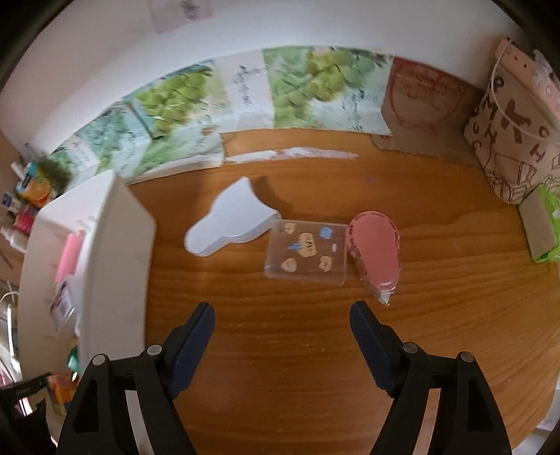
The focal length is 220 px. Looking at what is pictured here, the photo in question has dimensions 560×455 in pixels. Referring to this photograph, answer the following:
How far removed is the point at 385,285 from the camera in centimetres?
15.5

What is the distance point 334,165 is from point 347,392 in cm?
22.3

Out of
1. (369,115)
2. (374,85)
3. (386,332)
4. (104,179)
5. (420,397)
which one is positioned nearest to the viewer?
(420,397)

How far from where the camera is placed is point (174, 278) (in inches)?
7.49

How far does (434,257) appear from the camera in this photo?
0.568 feet

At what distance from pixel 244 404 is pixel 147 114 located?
15.36 inches

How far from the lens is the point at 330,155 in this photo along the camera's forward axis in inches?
8.95

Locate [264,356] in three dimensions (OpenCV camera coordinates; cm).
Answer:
(-1.5, 9.0, 15.9)

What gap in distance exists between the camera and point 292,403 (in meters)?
0.141

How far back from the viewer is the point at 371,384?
0.141 m

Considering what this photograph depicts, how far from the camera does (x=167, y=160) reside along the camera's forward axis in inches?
10.03

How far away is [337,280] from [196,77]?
29.0 centimetres

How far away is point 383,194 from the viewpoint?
0.203 m

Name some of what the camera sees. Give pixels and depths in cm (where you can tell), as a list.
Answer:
- clear box (306, 253)
- white basket wall (116, 245): 14.2 cm

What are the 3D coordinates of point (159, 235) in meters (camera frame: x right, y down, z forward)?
(-0.137, -0.011, 0.210)

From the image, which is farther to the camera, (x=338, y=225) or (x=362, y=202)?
(x=362, y=202)

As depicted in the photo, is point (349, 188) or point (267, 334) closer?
point (267, 334)

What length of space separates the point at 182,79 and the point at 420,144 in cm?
32.7
